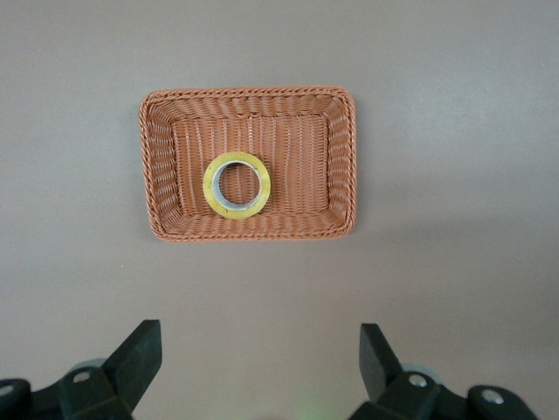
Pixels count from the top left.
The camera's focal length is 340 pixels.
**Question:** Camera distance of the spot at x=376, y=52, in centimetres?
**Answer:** 58.3 centimetres

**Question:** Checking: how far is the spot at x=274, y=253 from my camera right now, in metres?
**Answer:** 0.639 metres

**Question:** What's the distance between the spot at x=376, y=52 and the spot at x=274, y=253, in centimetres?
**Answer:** 40.0 centimetres

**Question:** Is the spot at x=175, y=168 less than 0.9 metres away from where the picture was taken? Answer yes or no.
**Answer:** yes

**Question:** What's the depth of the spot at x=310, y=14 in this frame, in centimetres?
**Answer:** 57.4 centimetres

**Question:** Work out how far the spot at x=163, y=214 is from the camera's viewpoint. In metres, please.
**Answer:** 0.584 metres

